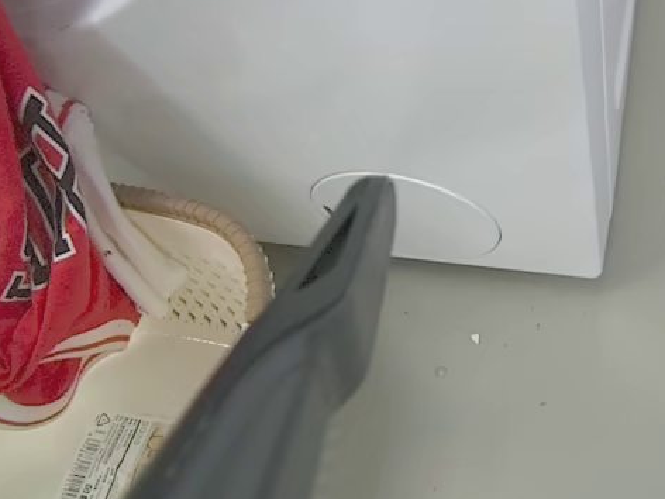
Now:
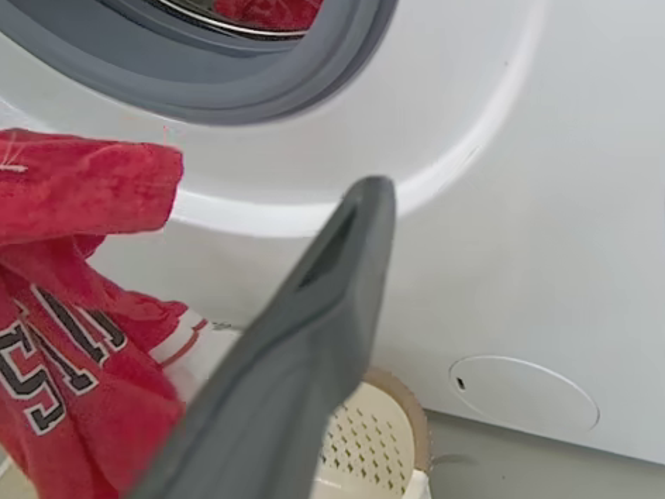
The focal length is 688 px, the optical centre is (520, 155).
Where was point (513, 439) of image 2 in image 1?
[414, 270]
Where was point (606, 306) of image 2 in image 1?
[466, 85]
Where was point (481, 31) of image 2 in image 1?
out of view
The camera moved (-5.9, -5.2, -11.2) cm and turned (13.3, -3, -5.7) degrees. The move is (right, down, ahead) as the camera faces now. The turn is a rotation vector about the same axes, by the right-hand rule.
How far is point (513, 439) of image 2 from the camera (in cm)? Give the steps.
In image 1: (414, 270)
Lens distortion: small
Without the rotation = (414, 270) rotated by (-13.3, 3, 5.7) degrees = (425, 432)
Disparity in x = 425 − 513 = -88 px
Pixels from centre = 425 − 520 = -95 px
Depth = (focal length × move right − pixels from centre × move ahead) ÷ disparity = (688 × (-5.9) − (-95) × (-11.2)) ÷ (-88) = (-4059.2 − 1064) ÷ (-88) = -5123.2 ÷ (-88) = 58.2 cm
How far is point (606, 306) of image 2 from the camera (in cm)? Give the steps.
In image 1: (466, 85)
Lens distortion: small
Without the rotation = (466, 85) rotated by (-13.3, 3, 5.7) degrees = (501, 242)
Disparity in x = 501 − 606 = -105 px
Pixels from centre = 501 − 520 = -19 px
Depth = (focal length × move right − pixels from centre × move ahead) ÷ disparity = (688 × (-5.9) − (-19) × (-11.2)) ÷ (-105) = (-4059.2 − 212.8) ÷ (-105) = -4272 ÷ (-105) = 40.7 cm
